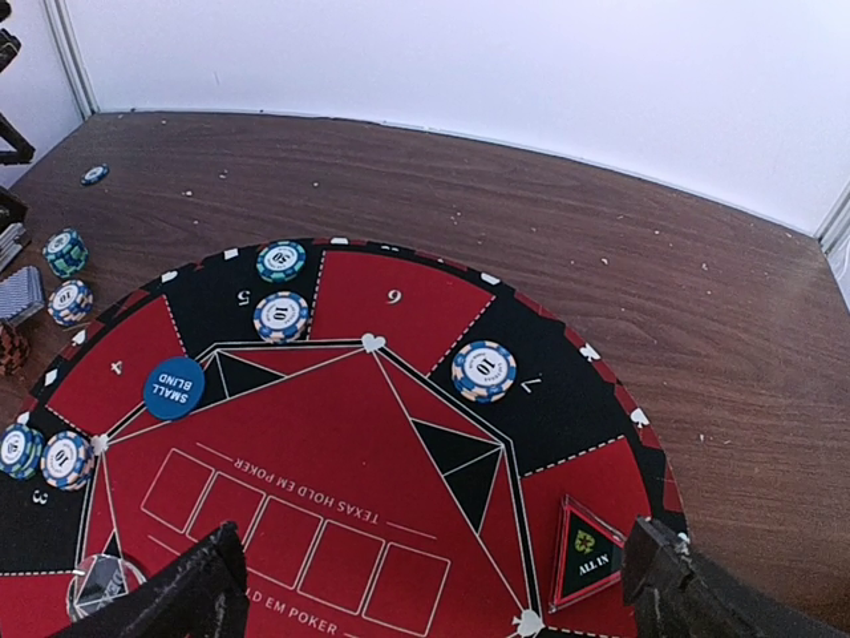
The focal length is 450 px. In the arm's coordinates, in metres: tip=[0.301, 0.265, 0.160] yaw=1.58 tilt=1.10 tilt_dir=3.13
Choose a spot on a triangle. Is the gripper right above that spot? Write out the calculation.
Triangle: pixel (453, 451)
Spot straight below the gripper: (427, 597)
Error right in the image ≈ 0.016 m
Error up in the image ≈ 0.087 m
Image right, in the arm's axes = (cos(yaw), sin(yaw)) = (cos(1.58), sin(1.58)) = (-0.009, 1.000)
Image up, in the arm's axes = (-sin(yaw), cos(yaw)) = (-1.000, -0.009)
Move = error right × image right + error up × image up = 0.016 × (-0.009, 1.000) + 0.087 × (-1.000, -0.009) = (-0.087, 0.015) m
Target = tip + move = (0.301, 0.265) + (-0.087, 0.015) = (0.214, 0.280) m
Length of the move = √((-0.087)² + 0.015²) = 0.088 m
Lined up (within 0.02 m)? 0.088 ≥ 0.02, so no
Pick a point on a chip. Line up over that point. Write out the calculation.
Chip: pixel (482, 366)
Spot straight below the gripper: (427, 597)
Error right in the image ≈ 0.035 m
Error up in the image ≈ 0.141 m
Image right, in the arm's axes = (cos(yaw), sin(yaw)) = (cos(1.58), sin(1.58)) = (-0.009, 1.000)
Image up, in the arm's axes = (-sin(yaw), cos(yaw)) = (-1.000, -0.009)
Move = error right × image right + error up × image up = 0.035 × (-0.009, 1.000) + 0.141 × (-1.000, -0.009) = (-0.141, 0.034) m
Target = tip + move = (0.301, 0.265) + (-0.141, 0.034) = (0.160, 0.299) m
Length of the move = √((-0.141)² + 0.034²) = 0.145 m
Lined up to begin with (within 0.02 m)? 0.145 ≥ 0.02, so no
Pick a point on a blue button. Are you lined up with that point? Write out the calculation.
Blue button: pixel (175, 382)
Spot straight below the gripper: (427, 597)
Error right in the image ≈ -0.172 m
Error up in the image ≈ 0.123 m
Image right, in the arm's axes = (cos(yaw), sin(yaw)) = (cos(1.58), sin(1.58)) = (-0.009, 1.000)
Image up, in the arm's axes = (-sin(yaw), cos(yaw)) = (-1.000, -0.009)
Move = error right × image right + error up × image up = -0.172 × (-0.009, 1.000) + 0.123 × (-1.000, -0.009) = (-0.121, -0.173) m
Target = tip + move = (0.301, 0.265) + (-0.121, -0.173) = (0.180, 0.092) m
Length of the move = √((-0.121)² + (-0.173)²) = 0.211 m
Lined up (within 0.02 m)? 0.211 ≥ 0.02, so no
